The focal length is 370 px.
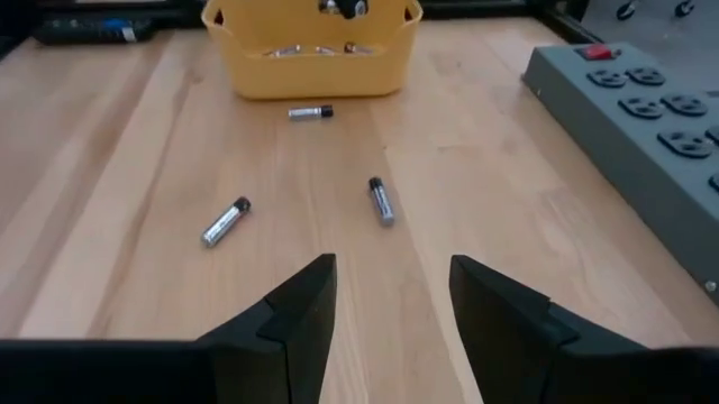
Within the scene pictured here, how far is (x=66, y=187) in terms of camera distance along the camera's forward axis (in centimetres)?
27.9

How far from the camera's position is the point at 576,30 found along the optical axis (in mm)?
478

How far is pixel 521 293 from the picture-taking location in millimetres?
78

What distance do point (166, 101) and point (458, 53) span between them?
0.347 meters

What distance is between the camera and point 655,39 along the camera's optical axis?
256.0 cm

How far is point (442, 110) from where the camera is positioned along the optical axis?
36.6 cm

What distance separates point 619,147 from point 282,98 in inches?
11.84

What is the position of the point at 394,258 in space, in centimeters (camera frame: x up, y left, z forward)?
(-3.6, -2.2, 24.0)

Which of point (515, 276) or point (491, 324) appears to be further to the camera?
point (515, 276)

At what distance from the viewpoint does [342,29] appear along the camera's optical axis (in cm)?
43.9

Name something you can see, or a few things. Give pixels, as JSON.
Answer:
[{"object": "yellow tray", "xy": [312, 51]}]

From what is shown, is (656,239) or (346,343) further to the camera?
(656,239)

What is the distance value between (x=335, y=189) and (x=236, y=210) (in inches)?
2.96

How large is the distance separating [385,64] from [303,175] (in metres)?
0.141

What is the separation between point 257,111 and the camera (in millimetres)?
359

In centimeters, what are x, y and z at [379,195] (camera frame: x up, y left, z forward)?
(0.7, -1.3, 27.4)

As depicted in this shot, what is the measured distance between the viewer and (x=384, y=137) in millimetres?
332

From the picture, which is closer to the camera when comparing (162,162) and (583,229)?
(583,229)
